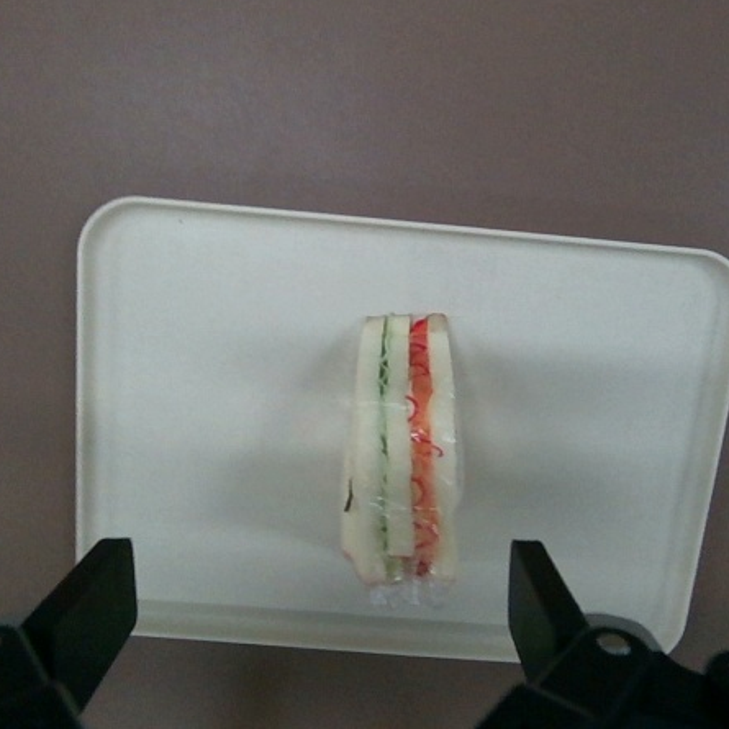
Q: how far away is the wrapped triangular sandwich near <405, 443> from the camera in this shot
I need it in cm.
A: 31.5
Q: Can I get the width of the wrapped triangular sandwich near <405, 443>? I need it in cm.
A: 5.6
